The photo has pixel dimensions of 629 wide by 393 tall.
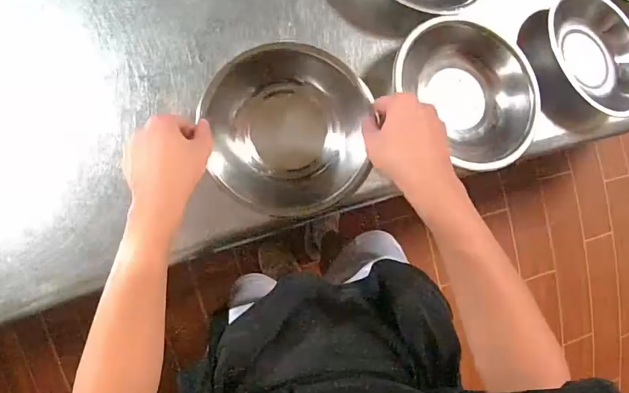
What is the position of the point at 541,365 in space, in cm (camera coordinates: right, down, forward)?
(20.4, 13.3, 33.7)

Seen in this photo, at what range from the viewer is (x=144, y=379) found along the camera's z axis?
1.139ft

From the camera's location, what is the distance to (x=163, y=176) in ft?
1.303

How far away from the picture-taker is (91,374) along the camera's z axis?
0.333m

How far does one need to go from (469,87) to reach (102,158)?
509mm

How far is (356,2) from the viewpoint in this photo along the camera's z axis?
1.963 ft

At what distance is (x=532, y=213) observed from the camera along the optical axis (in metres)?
1.431

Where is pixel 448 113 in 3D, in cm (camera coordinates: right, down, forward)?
(17.9, -11.5, 57.6)

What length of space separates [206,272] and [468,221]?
45.33 inches

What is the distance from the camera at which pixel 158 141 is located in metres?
0.410

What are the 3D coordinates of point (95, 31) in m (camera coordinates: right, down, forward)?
(-0.294, -0.252, 0.560)

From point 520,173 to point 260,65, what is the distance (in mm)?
1222

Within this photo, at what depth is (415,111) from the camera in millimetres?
402

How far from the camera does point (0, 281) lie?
1.798 ft

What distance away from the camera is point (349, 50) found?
1.898ft
